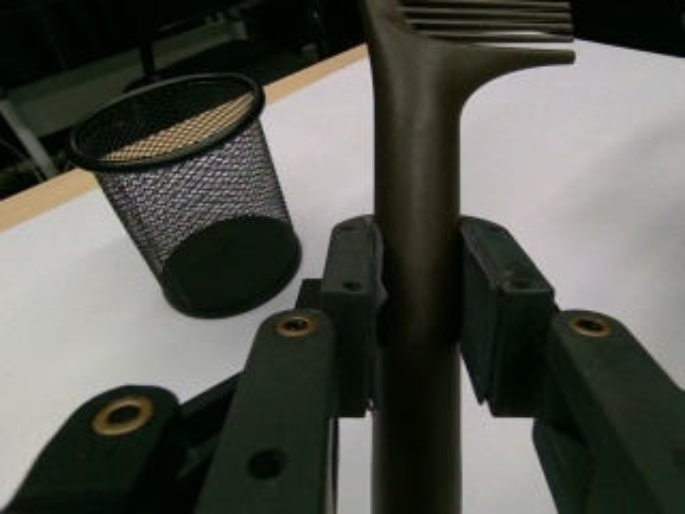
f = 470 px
[INFO] camera range to the spot at (671, 326) (m): 0.204
[INFO] the comb at (418, 215) z-depth (m): 0.086
[INFO] the comb at (418, 215) distance from the spot at (180, 354) (m): 0.192
[INFO] the spot at (180, 354) depth (from camera) (m): 0.243
[INFO] the spot at (253, 88) camera distance (m): 0.227
[INFO] true distance the spot at (253, 88) to the spot at (677, 125) (m): 0.306
[INFO] closer one (the spot at (677, 125), the spot at (495, 240)): spot at (495, 240)
